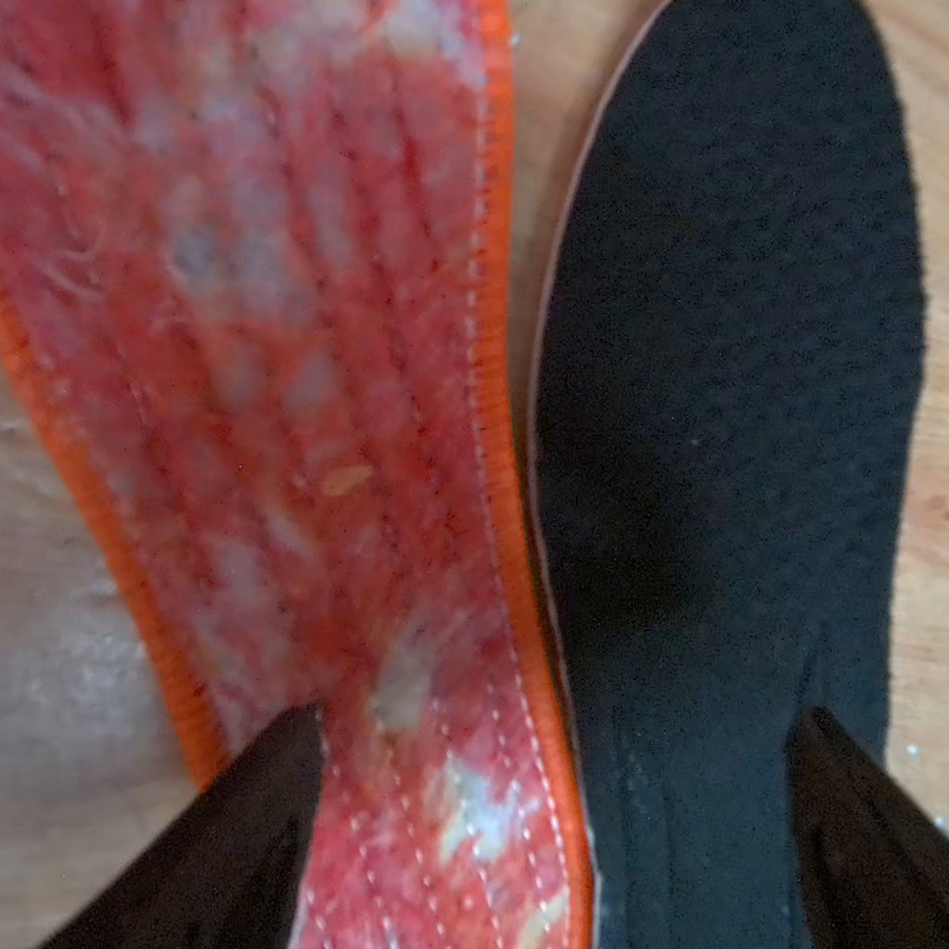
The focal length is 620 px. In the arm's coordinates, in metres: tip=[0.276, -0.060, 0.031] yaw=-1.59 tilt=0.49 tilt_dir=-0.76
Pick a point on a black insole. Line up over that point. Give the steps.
Black insole: pixel (736, 311)
Going straight down, the gripper lands at: (526, 702)
Error right in the picture: about 0.041 m
Error up in the picture: about 0.061 m
Picture right, in the arm's axes = (cos(yaw), sin(yaw)) = (cos(-1.59), sin(-1.59)) = (-0.019, -1.000)
Picture up, in the arm's axes = (-sin(yaw), cos(yaw)) = (1.000, -0.019)
Move = error right * picture right + error up * picture up = 0.041 * (-0.019, -1.000) + 0.061 * (1.000, -0.019) = (0.060, -0.042) m
Target = tip + move = (0.276, -0.060) + (0.060, -0.042) = (0.336, -0.102) m
Distance to move = sqrt(0.060^2 + (-0.042)^2) = 0.073 m
Lined up before moving (within 0.02 m)? 0.073 >= 0.02, so no
